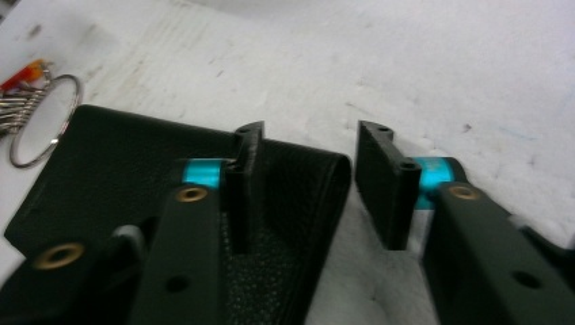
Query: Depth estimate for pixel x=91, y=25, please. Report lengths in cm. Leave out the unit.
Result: 28.9
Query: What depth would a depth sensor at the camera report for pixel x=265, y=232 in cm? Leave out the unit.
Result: 9.4
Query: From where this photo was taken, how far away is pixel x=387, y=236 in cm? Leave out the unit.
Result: 8.2
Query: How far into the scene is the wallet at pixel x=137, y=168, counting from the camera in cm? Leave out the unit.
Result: 13.2
